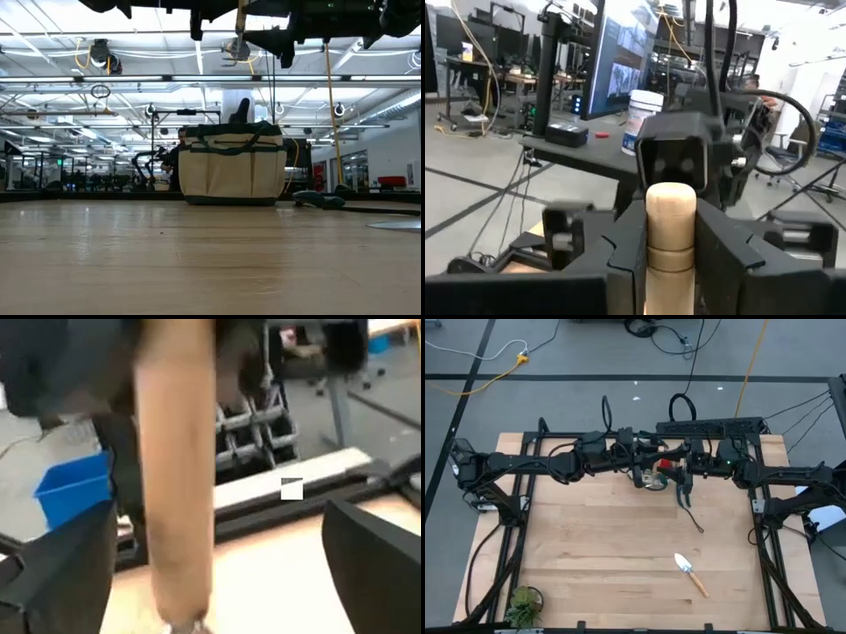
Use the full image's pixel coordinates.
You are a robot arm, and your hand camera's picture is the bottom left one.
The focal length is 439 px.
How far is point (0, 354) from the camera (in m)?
0.134
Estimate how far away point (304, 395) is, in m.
3.897
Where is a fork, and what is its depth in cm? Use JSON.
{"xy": [173, 411], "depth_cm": 9.1}
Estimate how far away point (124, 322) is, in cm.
8.7
